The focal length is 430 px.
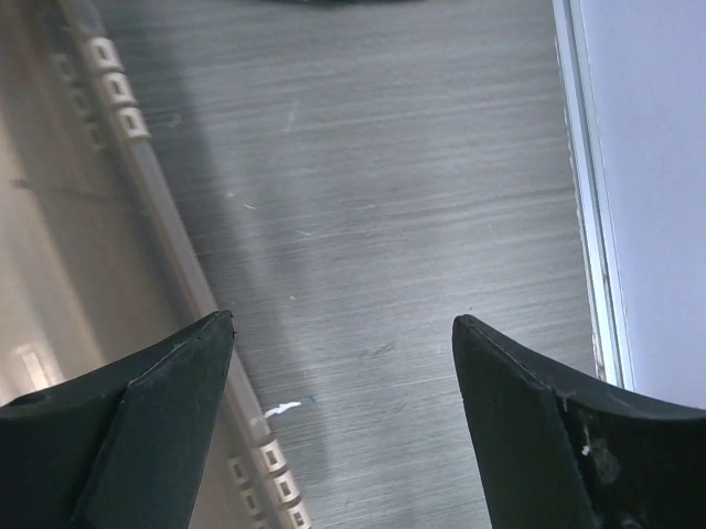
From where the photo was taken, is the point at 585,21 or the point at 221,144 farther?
the point at 585,21

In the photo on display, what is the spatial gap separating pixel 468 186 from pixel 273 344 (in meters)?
0.21

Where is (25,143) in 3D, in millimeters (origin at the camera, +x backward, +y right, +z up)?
(-324, -243, 95)

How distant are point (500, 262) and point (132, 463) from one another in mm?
340

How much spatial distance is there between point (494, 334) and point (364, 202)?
251 mm

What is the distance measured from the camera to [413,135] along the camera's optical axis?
36.1cm

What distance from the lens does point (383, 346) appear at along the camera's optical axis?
1.188 ft

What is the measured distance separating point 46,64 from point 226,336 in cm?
31.5

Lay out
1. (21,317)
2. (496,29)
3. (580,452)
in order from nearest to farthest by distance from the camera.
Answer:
1. (580,452)
2. (21,317)
3. (496,29)

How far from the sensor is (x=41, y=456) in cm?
5.8

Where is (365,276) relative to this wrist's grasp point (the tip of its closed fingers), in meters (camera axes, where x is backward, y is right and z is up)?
(-0.210, 0.017, 0.012)

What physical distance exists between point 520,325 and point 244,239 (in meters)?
0.24

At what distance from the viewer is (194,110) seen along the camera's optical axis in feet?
1.12

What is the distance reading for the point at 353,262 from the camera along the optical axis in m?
0.36

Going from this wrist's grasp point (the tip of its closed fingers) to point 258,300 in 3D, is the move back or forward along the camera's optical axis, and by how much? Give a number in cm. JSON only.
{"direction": "forward", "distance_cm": 20.1}

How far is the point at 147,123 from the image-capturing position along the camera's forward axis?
338mm

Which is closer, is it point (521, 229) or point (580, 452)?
point (580, 452)

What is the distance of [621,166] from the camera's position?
38.2 cm

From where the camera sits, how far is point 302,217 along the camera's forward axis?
35.3cm

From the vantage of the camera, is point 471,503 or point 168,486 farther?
point 471,503

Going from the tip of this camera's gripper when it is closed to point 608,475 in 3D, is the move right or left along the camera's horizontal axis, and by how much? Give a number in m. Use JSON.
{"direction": "right", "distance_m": 0.039}

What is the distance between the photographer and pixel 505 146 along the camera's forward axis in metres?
0.37

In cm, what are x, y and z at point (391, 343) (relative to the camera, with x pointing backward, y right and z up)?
(-36.3, 3.7, -6.2)

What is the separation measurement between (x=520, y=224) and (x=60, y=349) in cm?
38.6

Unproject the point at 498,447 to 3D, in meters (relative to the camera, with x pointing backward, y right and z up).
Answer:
(-0.105, 0.037, -0.043)

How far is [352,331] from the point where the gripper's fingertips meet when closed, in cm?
21.3

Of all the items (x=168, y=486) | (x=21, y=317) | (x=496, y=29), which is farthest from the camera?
(x=496, y=29)
